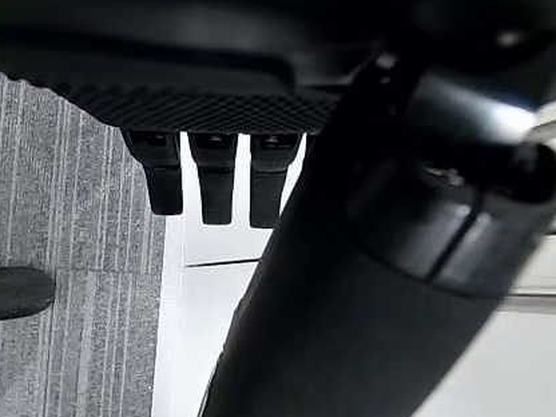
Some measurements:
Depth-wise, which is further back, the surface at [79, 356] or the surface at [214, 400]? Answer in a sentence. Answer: The surface at [79, 356] is farther.
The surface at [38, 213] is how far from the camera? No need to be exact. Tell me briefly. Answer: Depth: 53 cm.
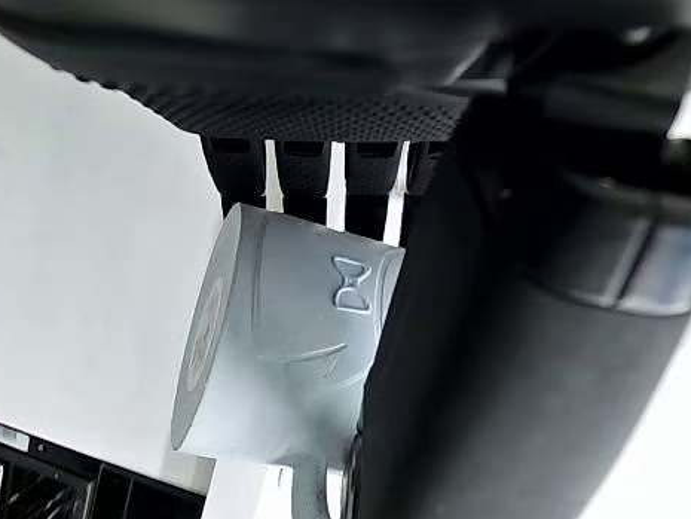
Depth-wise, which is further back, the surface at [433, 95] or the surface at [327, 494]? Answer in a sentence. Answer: The surface at [327, 494] is farther.
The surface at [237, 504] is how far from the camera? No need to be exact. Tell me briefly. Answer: Depth: 33 cm.
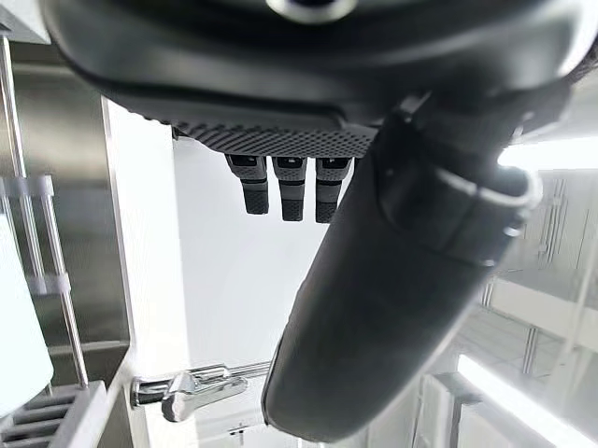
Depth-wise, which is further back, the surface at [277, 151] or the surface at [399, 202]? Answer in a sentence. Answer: The surface at [277, 151] is farther.
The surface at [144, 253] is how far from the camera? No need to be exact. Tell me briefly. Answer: Depth: 54 cm.
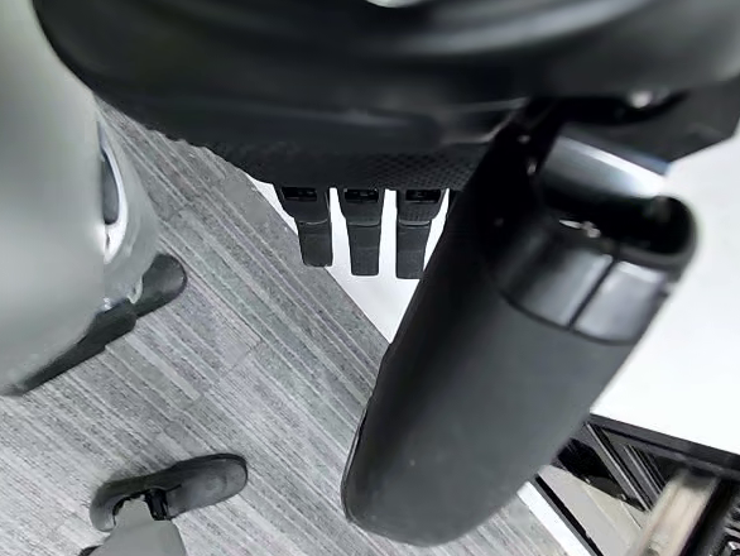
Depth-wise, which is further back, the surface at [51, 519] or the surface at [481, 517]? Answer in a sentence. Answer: The surface at [51, 519] is farther.
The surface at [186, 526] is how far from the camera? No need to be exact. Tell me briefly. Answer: Depth: 53 cm.
